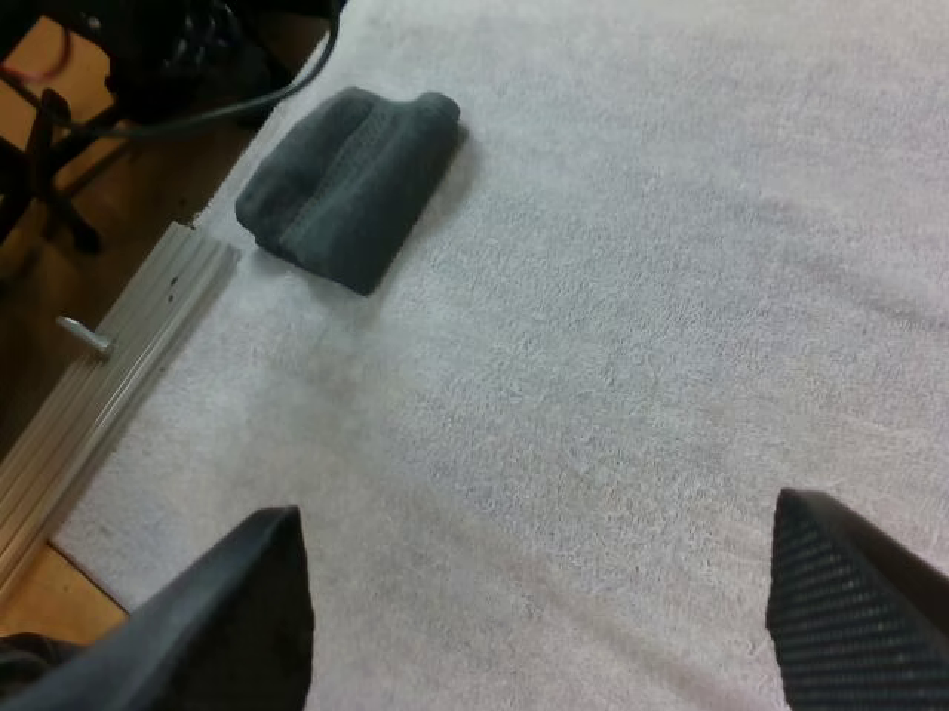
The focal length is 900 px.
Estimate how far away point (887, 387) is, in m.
0.458
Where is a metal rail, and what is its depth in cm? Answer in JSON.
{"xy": [104, 378], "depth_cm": 68.8}
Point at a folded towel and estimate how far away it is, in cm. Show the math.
Position in the image: (349, 184)
Edge pixels: (294, 264), (393, 100)
Apparent span = sqrt((393 - 294)**2 + (264 - 100)**2) = 192 px
True span ~ 13.8 cm
Distance from the camera = focal length * true span / apparent span = 900 * 13.8 / 192 = 64.7 cm
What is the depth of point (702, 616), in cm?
45.5
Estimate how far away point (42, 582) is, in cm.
63.6
